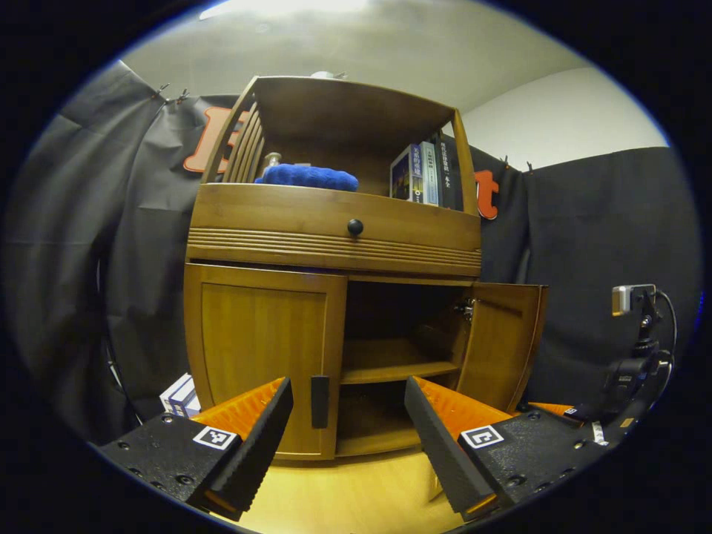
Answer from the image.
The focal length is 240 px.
From the viewpoint of this photo, the spot at pixel (x=414, y=150) is 56 centimeters away.
From the viewpoint of this photo, the spot at pixel (x=490, y=391) is 31 centimeters away.
From the viewpoint of this photo, the spot at pixel (x=294, y=133) is 68 centimeters away.
